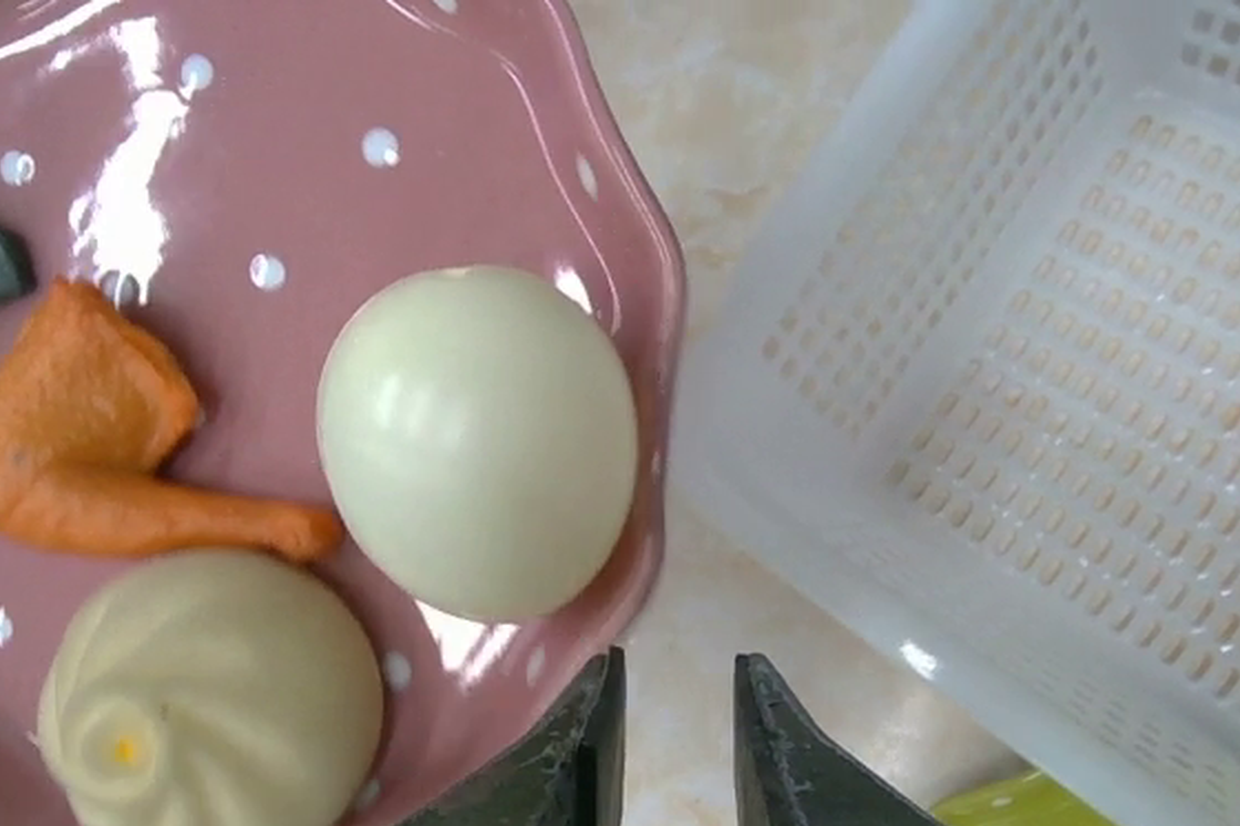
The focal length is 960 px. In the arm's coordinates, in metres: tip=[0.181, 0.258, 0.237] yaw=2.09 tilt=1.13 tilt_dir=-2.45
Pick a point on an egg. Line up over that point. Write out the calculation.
Egg: pixel (479, 426)
Spot straight below the gripper: (891, 725)
Gap right in the picture ≈ -0.021 m
Gap up in the picture ≈ 0.033 m
Picture right, in the arm's axes = (cos(yaw), sin(yaw)) = (cos(2.09), sin(2.09)) = (-0.496, 0.868)
Picture up, in the arm's axes = (-sin(yaw), cos(yaw)) = (-0.868, -0.496)
Move = gap right × picture right + gap up × picture up = -0.021 × (-0.496, 0.868) + 0.033 × (-0.868, -0.496) = (-0.018, -0.035) m
New position = tip + move = (0.181, 0.258) + (-0.018, -0.035) = (0.163, 0.223) m
Distance to move = √((-0.018)² + (-0.035)²) = 0.039 m
Lined up to begin with (within 0.02 m)? 0.039 ≥ 0.02, so no
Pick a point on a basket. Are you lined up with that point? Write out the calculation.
Basket: pixel (1163, 386)
Spot straight below the gripper: (891, 725)
Gap right in the picture ≈ 0.104 m
Gap up in the picture ≈ 0.117 m
Picture right, in the arm's axes = (cos(yaw), sin(yaw)) = (cos(2.09), sin(2.09)) = (-0.496, 0.868)
Picture up, in the arm's axes = (-sin(yaw), cos(yaw)) = (-0.868, -0.496)
Move = gap right × picture right + gap up × picture up = 0.104 × (-0.496, 0.868) + 0.117 × (-0.868, -0.496) = (-0.153, 0.032) m
New position = tip + move = (0.181, 0.258) + (-0.153, 0.032) = (0.028, 0.290) m
Distance to move = √((-0.153)² + 0.032²) = 0.156 m
Lined up (within 0.02 m)? 0.156 ≥ 0.02, so no
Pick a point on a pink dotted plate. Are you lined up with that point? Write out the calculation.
Pink dotted plate: pixel (244, 156)
Spot straight below the gripper: (891, 725)
Gap right in the picture ≈ -0.081 m
Gap up in the picture ≈ 0.097 m
Picture right, in the arm's axes = (cos(yaw), sin(yaw)) = (cos(2.09), sin(2.09)) = (-0.496, 0.868)
Picture up, in the arm's axes = (-sin(yaw), cos(yaw)) = (-0.868, -0.496)
Move = gap right × picture right + gap up × picture up = -0.081 × (-0.496, 0.868) + 0.097 × (-0.868, -0.496) = (-0.044, -0.118) m
New position = tip + move = (0.181, 0.258) + (-0.044, -0.118) = (0.137, 0.140) m
Distance to move = √((-0.044)² + (-0.118)²) = 0.126 m
Lined up (within 0.02 m)? 0.126 ≥ 0.02, so no
